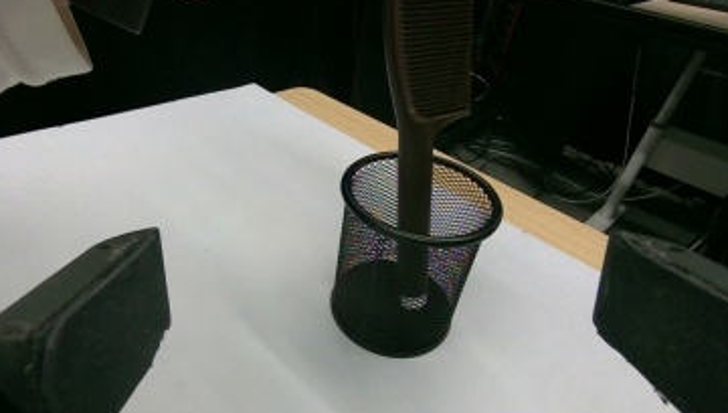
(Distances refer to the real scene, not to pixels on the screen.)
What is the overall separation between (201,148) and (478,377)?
333 mm

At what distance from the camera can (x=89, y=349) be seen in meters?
0.061

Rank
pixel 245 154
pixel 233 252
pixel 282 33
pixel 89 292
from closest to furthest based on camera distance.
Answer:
1. pixel 89 292
2. pixel 233 252
3. pixel 245 154
4. pixel 282 33

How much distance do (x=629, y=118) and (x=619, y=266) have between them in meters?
1.796

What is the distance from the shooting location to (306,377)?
249 millimetres

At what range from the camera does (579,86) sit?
4.798 feet

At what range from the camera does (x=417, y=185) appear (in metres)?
0.239

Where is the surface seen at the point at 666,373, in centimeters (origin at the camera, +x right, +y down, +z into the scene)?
(4.8, 2.7, 7.2)

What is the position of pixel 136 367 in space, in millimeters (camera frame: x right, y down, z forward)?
(-40, 28, 75)

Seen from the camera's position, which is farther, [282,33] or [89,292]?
[282,33]

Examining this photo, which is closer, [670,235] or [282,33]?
[282,33]

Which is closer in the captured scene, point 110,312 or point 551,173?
point 110,312

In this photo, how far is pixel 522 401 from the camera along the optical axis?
25.8 cm

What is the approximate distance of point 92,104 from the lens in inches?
26.52

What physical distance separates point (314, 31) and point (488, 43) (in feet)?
2.974

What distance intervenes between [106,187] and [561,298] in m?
0.380

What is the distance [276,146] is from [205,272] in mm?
194

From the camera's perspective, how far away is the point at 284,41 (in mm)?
1197

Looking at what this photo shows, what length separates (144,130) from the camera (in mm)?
452

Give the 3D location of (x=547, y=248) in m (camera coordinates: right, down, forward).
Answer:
(0.156, 0.036, 0.385)

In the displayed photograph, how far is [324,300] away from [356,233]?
85mm

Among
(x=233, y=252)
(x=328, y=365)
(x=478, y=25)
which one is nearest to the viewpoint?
(x=328, y=365)

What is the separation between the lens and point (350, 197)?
231 mm
